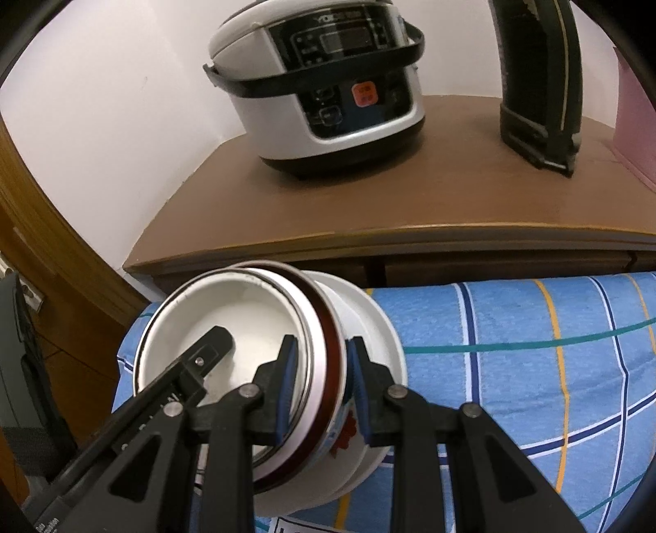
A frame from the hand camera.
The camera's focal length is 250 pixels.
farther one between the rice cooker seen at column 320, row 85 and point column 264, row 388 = rice cooker seen at column 320, row 85
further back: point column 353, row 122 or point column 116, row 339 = point column 116, row 339
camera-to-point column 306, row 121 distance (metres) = 0.181
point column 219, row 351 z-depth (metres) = 0.136
